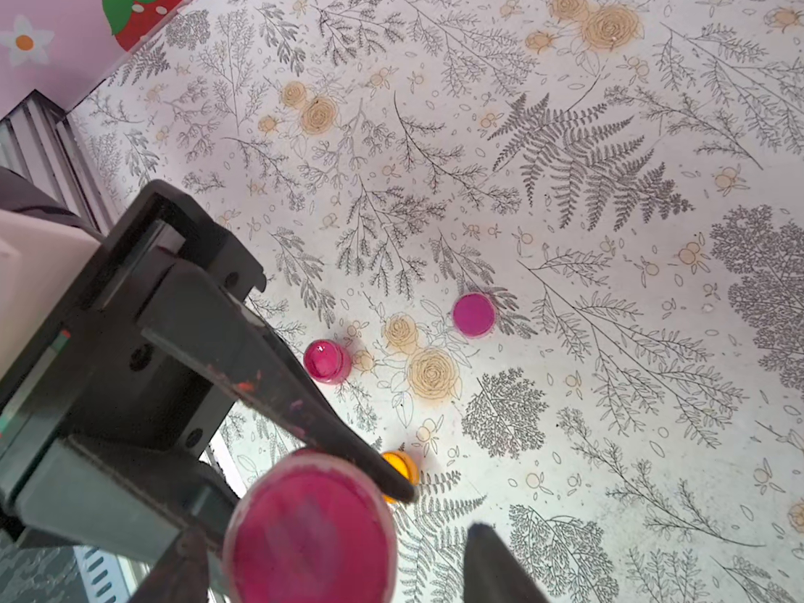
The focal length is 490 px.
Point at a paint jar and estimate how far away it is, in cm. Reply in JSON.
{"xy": [312, 535], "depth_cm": 8.9}
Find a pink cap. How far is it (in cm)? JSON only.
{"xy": [477, 312], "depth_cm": 37.6}
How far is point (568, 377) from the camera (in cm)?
35.4
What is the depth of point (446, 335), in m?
0.389
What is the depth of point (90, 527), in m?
0.113
